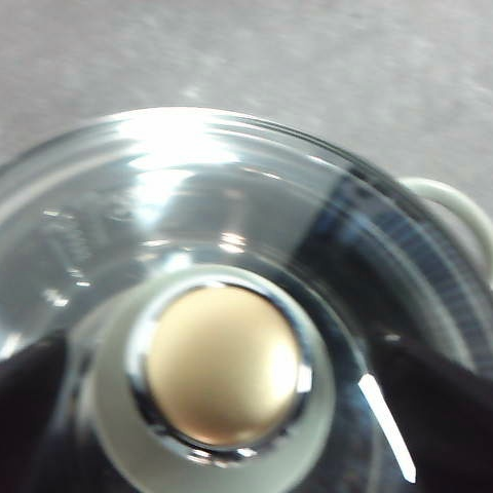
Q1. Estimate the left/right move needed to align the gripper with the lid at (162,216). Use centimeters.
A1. left 2.6

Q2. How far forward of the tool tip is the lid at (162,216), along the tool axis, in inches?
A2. 3.5

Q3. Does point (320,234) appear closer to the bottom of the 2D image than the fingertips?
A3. no

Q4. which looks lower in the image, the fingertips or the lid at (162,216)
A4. the fingertips

